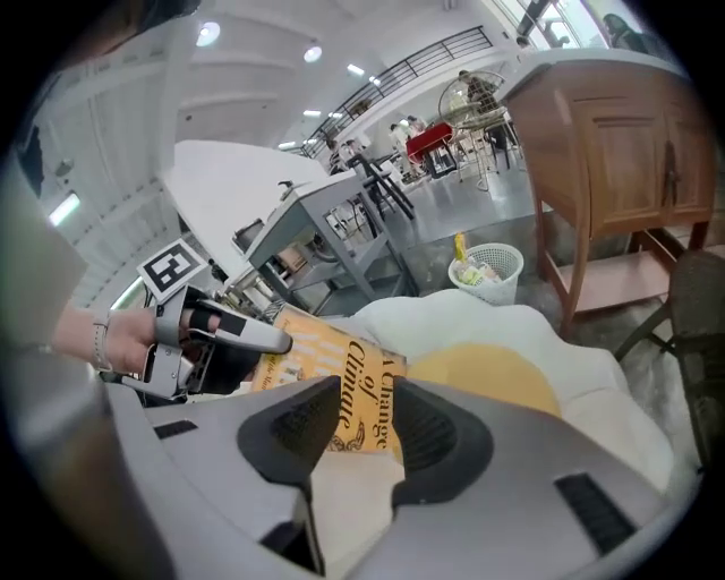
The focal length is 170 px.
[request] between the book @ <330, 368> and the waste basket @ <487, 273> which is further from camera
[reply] waste basket
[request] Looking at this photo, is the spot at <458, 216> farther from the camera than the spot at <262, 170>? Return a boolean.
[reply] false
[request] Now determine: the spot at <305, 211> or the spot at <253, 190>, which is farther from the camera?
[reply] spot at <253, 190>
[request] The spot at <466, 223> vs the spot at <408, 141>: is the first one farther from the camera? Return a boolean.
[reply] false
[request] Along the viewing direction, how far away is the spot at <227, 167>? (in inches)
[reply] 84.6
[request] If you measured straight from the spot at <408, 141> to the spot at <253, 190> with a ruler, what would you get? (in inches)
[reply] 111.4
